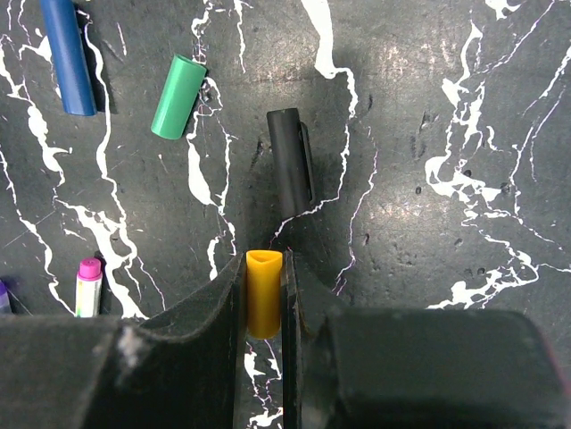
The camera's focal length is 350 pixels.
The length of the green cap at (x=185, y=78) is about 31 mm.
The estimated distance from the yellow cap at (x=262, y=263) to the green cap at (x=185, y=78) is 73 mm.
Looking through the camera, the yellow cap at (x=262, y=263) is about 122 mm away.
